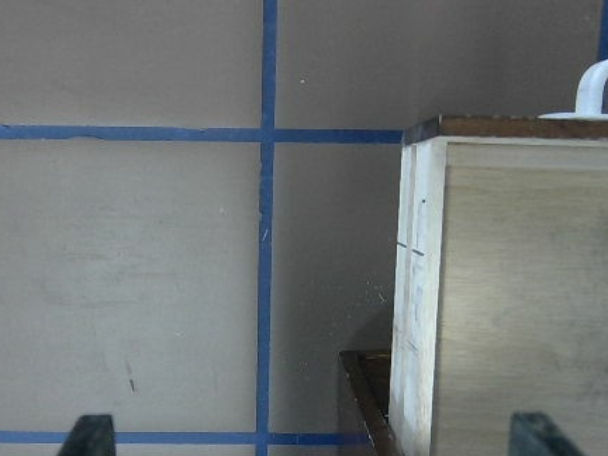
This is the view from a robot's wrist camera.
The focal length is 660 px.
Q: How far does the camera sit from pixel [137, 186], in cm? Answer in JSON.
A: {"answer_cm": 48.0}
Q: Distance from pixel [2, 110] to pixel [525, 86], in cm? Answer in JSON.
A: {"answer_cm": 37.7}
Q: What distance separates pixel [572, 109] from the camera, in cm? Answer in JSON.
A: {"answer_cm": 49.4}
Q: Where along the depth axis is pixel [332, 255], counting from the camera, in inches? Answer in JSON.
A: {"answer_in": 19.6}
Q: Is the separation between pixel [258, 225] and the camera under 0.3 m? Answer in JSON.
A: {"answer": false}
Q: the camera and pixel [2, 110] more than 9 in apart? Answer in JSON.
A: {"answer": true}
